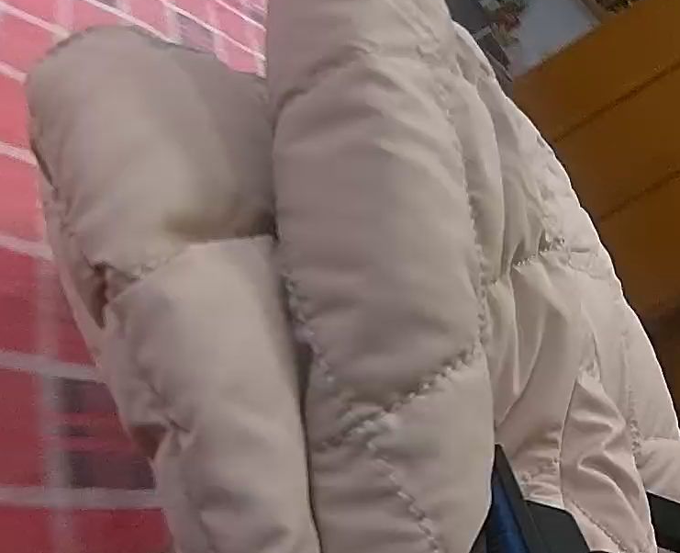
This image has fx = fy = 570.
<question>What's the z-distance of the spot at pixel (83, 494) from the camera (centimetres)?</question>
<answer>14.4 centimetres</answer>
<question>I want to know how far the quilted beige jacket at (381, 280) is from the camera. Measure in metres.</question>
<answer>0.076 metres</answer>
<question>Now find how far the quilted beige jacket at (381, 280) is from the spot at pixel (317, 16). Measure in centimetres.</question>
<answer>4.5 centimetres</answer>
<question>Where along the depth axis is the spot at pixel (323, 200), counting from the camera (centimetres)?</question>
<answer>8.0 centimetres</answer>
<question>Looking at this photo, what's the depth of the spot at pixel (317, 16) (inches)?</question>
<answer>3.3 inches</answer>
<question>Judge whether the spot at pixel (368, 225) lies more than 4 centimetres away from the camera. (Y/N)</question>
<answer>Y</answer>
